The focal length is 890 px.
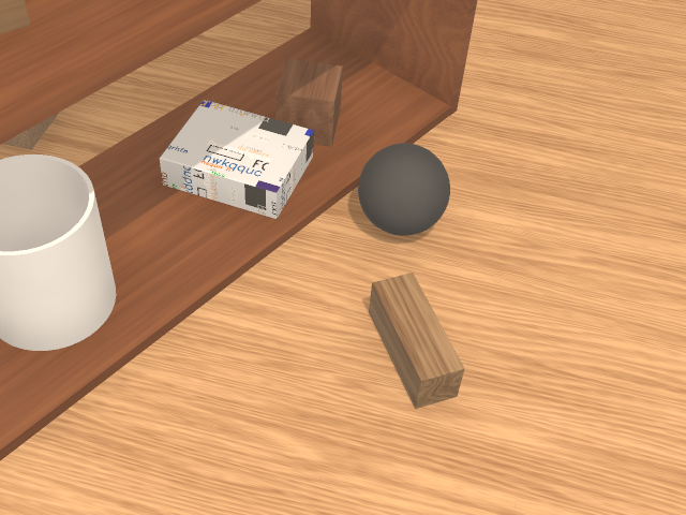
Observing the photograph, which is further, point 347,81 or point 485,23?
point 485,23

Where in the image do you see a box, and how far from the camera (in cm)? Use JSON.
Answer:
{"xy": [238, 158], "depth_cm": 64.9}

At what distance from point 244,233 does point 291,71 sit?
14.2 cm

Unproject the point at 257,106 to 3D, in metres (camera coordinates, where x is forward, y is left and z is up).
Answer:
(0.733, 0.071, 0.125)

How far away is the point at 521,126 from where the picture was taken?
74.9 cm

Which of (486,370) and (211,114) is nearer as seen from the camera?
(486,370)

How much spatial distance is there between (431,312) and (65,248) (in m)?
0.228

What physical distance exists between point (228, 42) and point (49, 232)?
0.952 ft

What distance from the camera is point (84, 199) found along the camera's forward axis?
55.8 centimetres

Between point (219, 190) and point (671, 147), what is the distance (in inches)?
14.92

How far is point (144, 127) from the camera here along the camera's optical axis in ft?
2.327

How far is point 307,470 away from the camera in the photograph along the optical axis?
528mm

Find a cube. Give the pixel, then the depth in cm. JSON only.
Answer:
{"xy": [310, 98], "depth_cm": 67.3}

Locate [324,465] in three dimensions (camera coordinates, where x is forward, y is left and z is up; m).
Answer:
(0.530, 0.011, -0.124)

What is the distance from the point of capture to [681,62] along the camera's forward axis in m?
0.821

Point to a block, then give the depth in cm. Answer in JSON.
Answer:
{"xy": [415, 340], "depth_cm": 55.5}

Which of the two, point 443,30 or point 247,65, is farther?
point 247,65

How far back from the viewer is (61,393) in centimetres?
54.3

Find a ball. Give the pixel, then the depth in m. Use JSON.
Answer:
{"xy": [404, 189], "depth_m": 0.609}

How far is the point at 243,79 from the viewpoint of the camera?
0.756 metres

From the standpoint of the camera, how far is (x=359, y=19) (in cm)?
76.3
